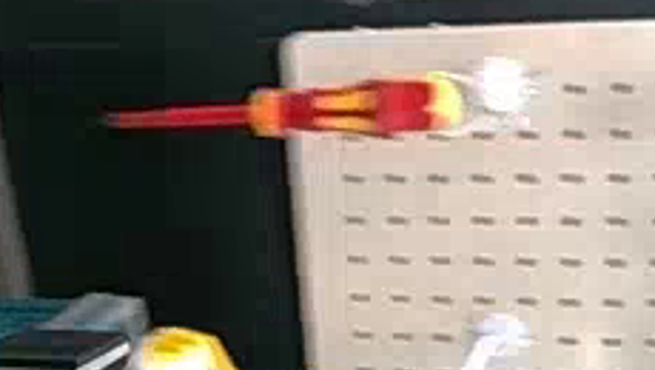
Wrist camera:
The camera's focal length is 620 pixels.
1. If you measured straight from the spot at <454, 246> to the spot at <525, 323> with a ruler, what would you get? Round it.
Approximately 3 in
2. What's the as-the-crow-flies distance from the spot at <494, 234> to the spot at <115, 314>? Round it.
Approximately 10 in
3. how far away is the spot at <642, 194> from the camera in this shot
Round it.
Approximately 15 in
